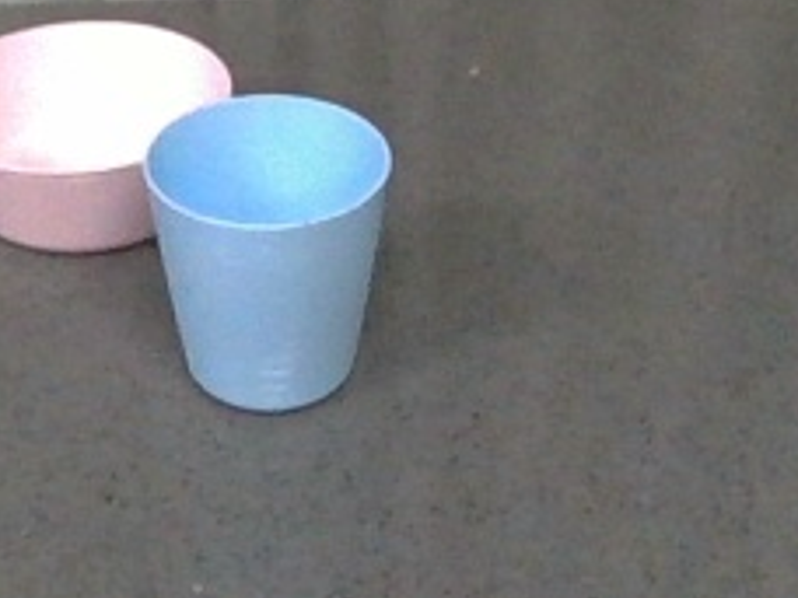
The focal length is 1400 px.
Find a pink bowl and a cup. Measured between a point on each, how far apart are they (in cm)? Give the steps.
Pink bowl: pixel (43, 117), depth ≈ 58.3 cm
Cup: pixel (267, 183), depth ≈ 46.9 cm
Gap in the image plane ≈ 9.9 cm
Depth gap = 58.3 - 46.9 = 11.4 cm
Total distance = sqrt(gap in the image plane^2 + depth gap^2) = sqrt(9.9^2 + 11.4^2) = 15.1 cm
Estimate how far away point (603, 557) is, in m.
0.40
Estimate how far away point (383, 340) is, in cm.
47.7
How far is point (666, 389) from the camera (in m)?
0.45
